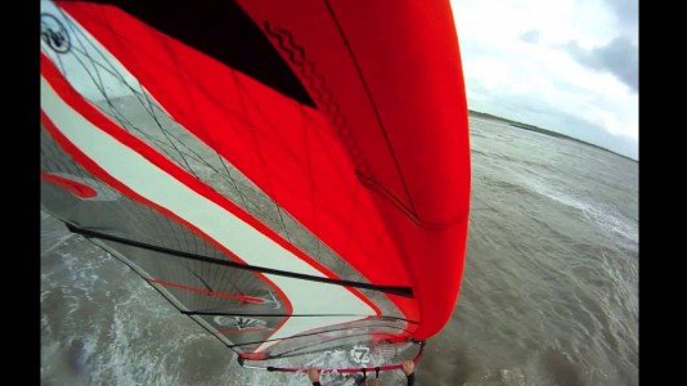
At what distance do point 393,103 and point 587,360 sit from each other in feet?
11.8

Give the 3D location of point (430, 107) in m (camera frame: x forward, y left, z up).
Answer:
(0.82, -0.19, 0.19)

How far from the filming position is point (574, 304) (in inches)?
156

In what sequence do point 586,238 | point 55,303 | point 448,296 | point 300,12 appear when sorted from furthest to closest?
point 586,238 → point 55,303 → point 448,296 → point 300,12

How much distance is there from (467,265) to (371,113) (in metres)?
3.62

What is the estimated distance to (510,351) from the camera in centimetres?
307

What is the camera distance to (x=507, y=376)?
9.30ft

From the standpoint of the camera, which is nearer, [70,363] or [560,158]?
[70,363]

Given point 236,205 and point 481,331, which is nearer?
point 236,205

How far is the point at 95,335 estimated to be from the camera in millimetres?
2495

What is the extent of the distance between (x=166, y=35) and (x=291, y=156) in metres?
0.40

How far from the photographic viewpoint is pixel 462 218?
3.57 feet

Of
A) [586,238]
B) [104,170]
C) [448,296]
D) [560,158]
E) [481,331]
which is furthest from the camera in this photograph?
[560,158]

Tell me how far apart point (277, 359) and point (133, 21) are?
1845 mm

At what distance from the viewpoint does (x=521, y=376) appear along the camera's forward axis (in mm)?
2877

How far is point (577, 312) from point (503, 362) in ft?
4.79

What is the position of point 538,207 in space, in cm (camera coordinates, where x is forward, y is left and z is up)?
(633, -334, -26)

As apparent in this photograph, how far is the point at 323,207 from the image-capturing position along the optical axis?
1.18 metres

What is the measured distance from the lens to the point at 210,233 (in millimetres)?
1264

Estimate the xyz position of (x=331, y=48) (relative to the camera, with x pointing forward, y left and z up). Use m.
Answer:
(0.76, 0.03, 0.30)

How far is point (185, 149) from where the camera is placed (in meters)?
1.04

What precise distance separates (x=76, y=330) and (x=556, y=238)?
5.70 metres

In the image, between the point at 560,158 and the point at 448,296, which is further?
the point at 560,158
